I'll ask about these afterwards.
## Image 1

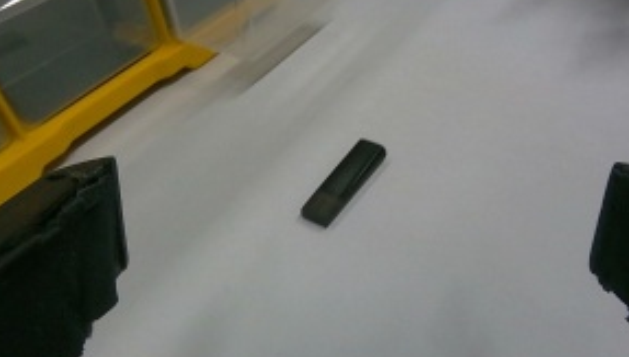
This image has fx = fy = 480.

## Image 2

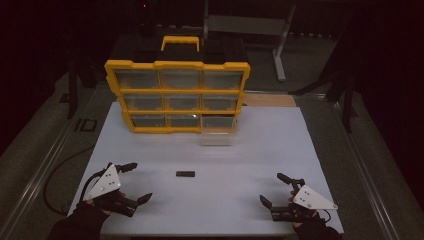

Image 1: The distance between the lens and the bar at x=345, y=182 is 0.254 m.
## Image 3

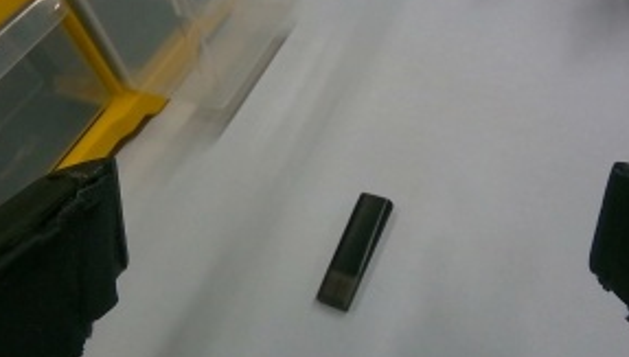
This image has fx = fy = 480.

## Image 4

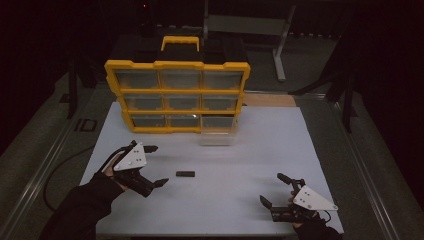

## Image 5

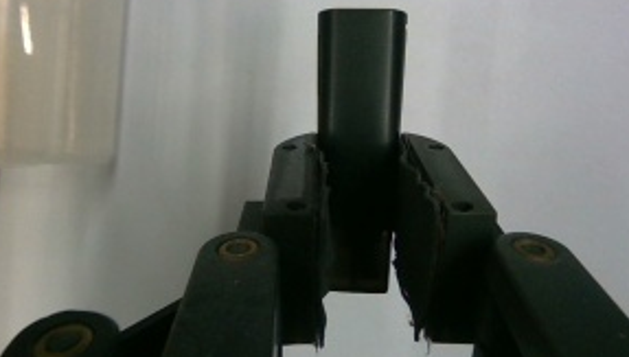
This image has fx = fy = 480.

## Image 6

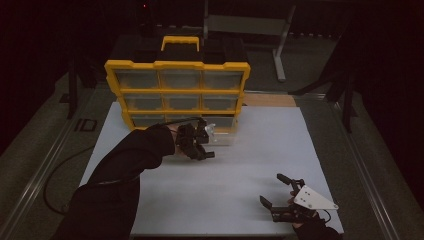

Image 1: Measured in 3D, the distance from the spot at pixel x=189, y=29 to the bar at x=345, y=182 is 0.169 m.
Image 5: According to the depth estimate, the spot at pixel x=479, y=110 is 0.214 m from the camera.
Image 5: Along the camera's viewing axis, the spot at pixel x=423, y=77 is 0.215 m out.
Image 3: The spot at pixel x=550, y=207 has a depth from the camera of 0.239 m.
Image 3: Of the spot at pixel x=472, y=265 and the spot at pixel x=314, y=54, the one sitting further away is the spot at pixel x=314, y=54.
